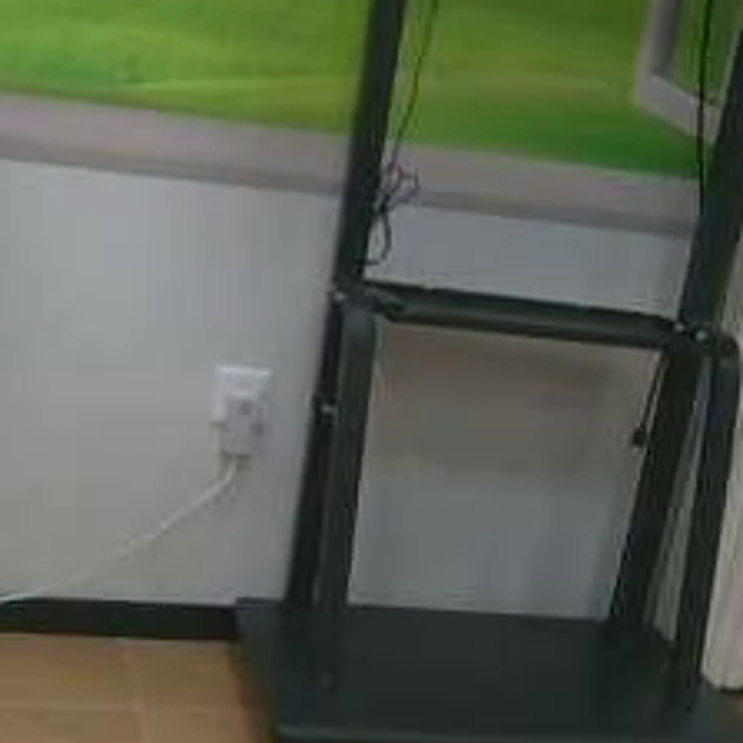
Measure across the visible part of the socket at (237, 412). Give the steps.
Actual size ≈ 13.5 cm
Edge pixels: (231, 459), (244, 367)
Size in pixels = √((244 − 231)² + (459 − 367)²) = 93 px
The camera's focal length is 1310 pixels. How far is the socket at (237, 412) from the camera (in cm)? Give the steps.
Distance from the camera = focal length × actual size / size in pixels = 1310 × 13.5 / 93 = 190.2 cm
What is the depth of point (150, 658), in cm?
196.1
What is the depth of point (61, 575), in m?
1.973
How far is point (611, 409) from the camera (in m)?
2.050
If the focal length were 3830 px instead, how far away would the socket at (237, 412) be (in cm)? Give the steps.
Distance from the camera = focal length × actual size / size in pixels = 3830 × 13.5 / 93 = 556.0 cm
